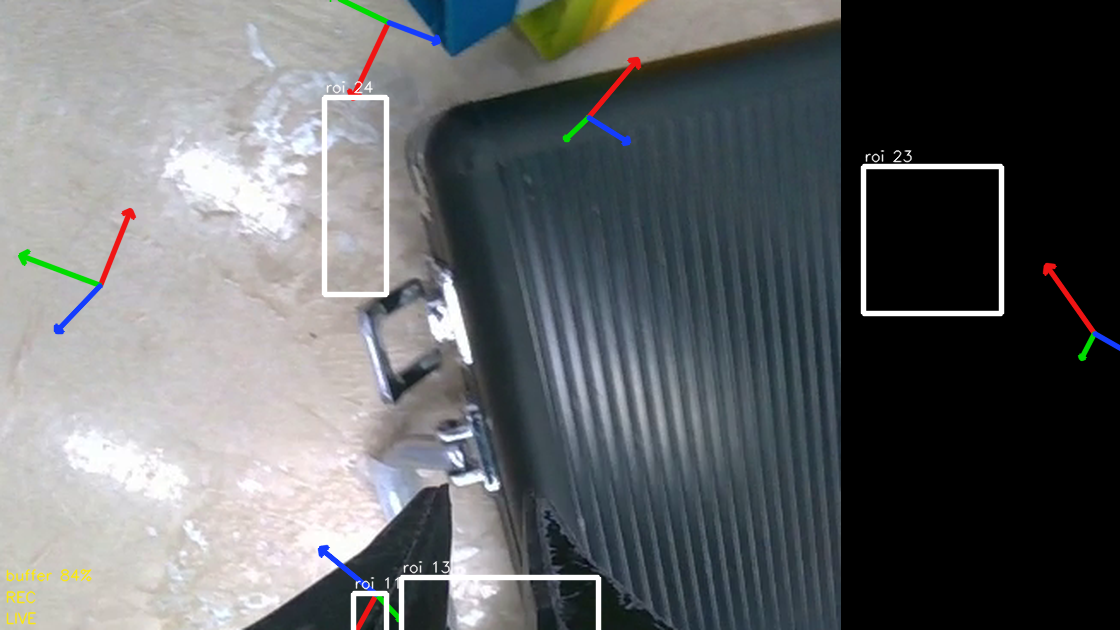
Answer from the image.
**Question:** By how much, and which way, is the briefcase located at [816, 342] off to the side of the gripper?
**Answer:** 0.091 m right

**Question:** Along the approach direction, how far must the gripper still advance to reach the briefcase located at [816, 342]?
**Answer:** 0.066 m

